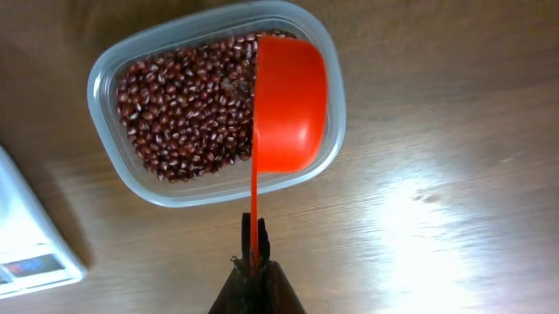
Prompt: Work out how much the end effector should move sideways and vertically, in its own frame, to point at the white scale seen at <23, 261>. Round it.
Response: left: 25 centimetres, down: 15 centimetres

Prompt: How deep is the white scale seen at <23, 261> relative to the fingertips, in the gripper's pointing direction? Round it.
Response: about 17 centimetres

